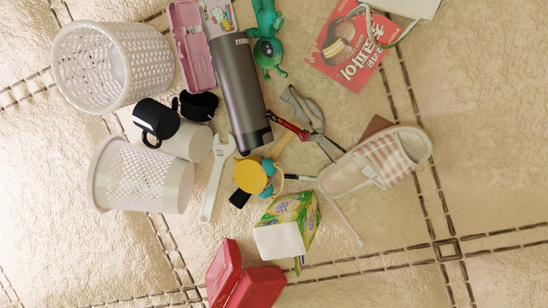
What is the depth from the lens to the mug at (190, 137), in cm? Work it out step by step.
Edge pixels: (163, 140), (207, 156)
True span across the view ≈ 11.0 cm
Apparent span = √((207 − 163)² + (156 − 140)²) = 47 px
Focal length ≈ 390 px
Depth = focal length × true span ÷ apparent span = 390 × 11.0 ÷ 47 = 91.3 cm
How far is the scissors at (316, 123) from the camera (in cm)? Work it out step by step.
Edge pixels: (265, 113), (336, 162)
True span across the view ≈ 18.4 cm
Apparent span = √((336 − 265)² + (162 − 113)²) = 86 px
Depth = focal length × true span ÷ apparent span = 390 × 18.4 ÷ 86 = 83.4 cm
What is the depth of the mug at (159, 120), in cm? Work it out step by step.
Edge pixels: (152, 98), (152, 148)
True span across the view ≈ 11.2 cm
Apparent span = 148 − 98 = 50 px
Depth = focal length × true span ÷ apparent span = 390 × 11.2 ÷ 50 = 87.4 cm
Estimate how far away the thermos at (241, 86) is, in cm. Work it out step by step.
Edge pixels: (226, 34), (256, 148)
True span across the view ≈ 25.2 cm
Apparent span = √((256 − 226)² + (148 − 34)²) = 118 px
Depth = focal length × true span ÷ apparent span = 390 × 25.2 ÷ 118 = 83.3 cm
